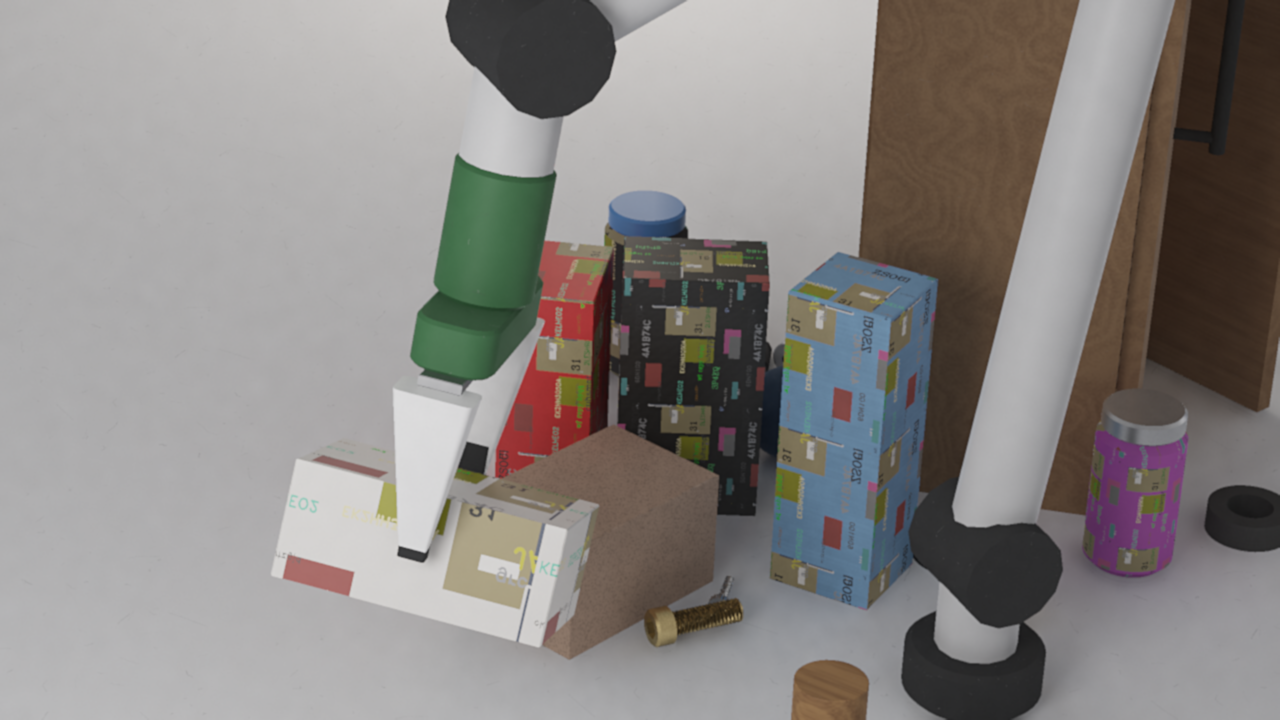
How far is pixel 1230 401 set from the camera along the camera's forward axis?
2281mm

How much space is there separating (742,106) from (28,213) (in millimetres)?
642

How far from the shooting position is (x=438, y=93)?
2.740m

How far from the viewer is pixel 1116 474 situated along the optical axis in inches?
79.50

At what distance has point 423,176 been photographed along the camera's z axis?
8.472 ft

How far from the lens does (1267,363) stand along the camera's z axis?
224.5 centimetres

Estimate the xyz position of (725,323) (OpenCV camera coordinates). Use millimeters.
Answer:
(56, -24, 2040)

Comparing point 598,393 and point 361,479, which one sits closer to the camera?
point 361,479

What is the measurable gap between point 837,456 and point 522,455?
23.1cm

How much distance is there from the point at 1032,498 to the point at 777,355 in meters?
0.468

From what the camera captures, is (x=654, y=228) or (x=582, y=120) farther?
(x=582, y=120)

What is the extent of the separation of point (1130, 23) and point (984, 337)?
0.400m

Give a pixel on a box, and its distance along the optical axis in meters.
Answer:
(697,355), 2.051 meters

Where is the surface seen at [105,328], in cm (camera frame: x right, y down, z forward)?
(-40.0, -2.4, 231.9)

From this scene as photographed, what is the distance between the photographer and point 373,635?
1.960m

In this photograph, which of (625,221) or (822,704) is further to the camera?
(625,221)

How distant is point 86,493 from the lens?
210.4 cm

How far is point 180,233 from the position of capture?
97.19 inches
